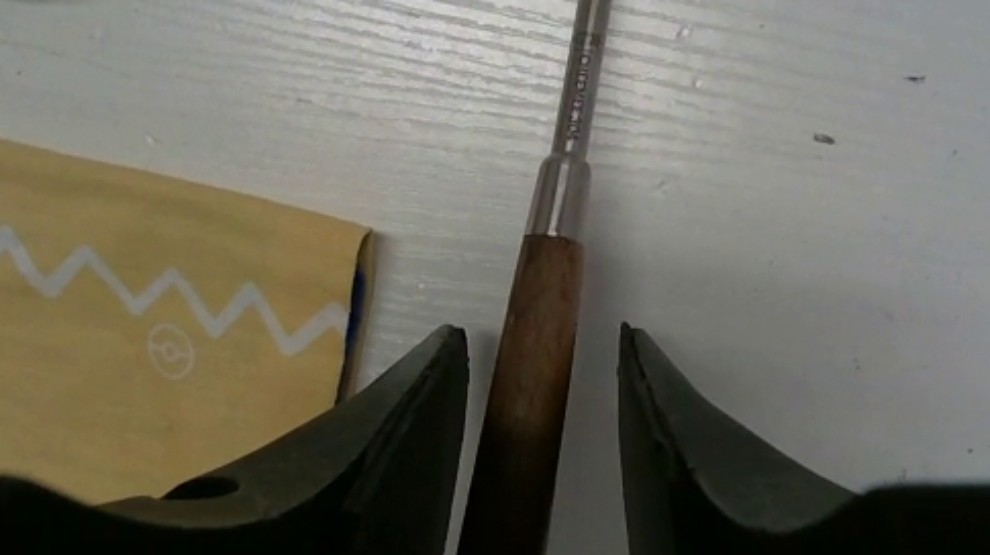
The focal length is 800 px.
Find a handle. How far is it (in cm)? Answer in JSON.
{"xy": [541, 351], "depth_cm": 12.8}
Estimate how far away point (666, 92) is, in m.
0.16
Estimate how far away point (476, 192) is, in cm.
16.2
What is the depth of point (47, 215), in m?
0.16
